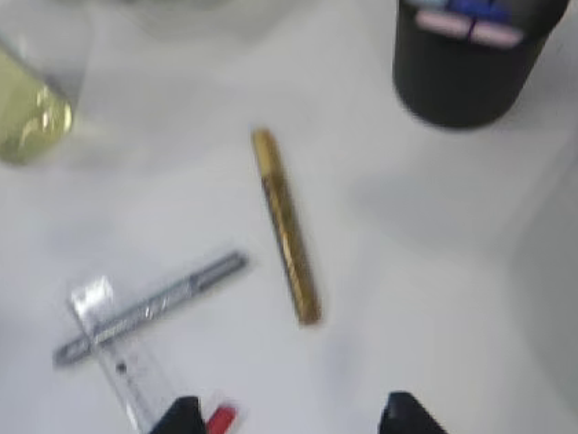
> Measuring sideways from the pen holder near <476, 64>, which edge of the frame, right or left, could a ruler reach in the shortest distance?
Right.
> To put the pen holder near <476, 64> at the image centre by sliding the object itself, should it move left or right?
Left.
